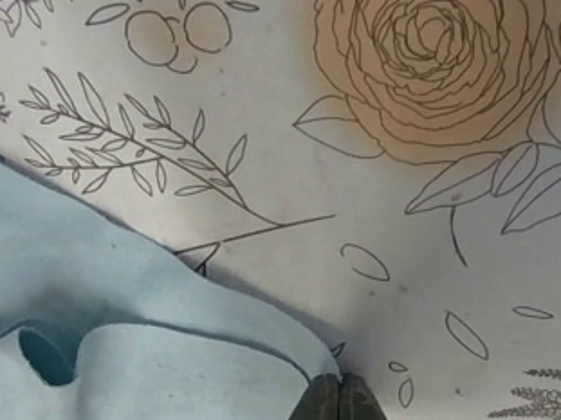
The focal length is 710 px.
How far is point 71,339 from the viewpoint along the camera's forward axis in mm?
162

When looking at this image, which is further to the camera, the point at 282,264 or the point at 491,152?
the point at 282,264

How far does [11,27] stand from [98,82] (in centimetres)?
1.8

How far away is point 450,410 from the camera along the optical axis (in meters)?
0.143

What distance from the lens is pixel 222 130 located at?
0.430 ft

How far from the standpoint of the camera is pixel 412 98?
11.8 cm

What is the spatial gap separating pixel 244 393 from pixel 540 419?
0.064 metres

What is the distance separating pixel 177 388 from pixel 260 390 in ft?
0.064

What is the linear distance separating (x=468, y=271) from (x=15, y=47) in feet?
0.300

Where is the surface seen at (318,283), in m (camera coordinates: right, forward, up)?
(0.008, 0.139, -0.015)

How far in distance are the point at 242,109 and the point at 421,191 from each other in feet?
0.113

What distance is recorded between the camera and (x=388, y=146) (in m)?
0.123

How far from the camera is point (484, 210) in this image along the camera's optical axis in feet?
0.402

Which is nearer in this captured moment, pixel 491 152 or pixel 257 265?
pixel 491 152

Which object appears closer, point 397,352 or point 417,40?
point 417,40

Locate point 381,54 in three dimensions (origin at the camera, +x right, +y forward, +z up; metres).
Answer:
(0.017, 0.117, 0.025)

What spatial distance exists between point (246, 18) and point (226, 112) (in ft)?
0.055

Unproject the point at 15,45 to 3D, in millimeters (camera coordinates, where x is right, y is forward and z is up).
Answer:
(-47, 136, 29)

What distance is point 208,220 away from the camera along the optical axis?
14.0 centimetres

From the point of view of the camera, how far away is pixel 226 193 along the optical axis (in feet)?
0.447

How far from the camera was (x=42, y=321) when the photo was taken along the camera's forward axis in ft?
0.533
